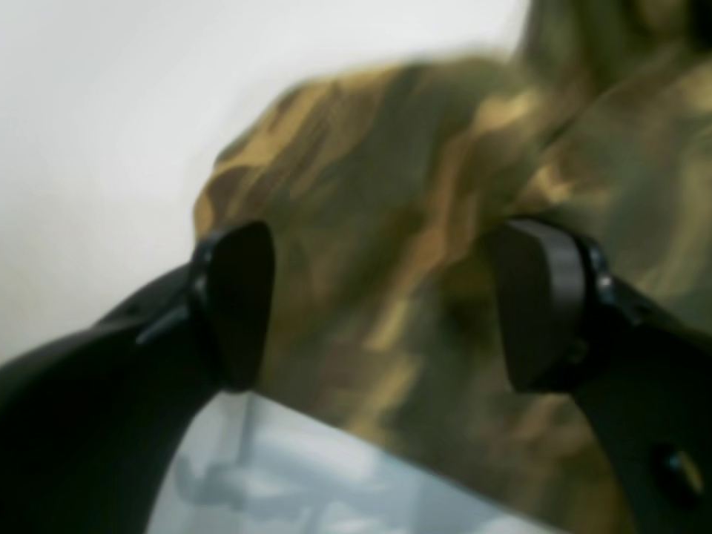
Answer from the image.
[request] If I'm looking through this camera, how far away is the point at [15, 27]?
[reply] Roughly 12.8 cm
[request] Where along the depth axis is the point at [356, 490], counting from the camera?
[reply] Roughly 13.0 cm
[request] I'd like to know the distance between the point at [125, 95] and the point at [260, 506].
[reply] Roughly 13.3 cm
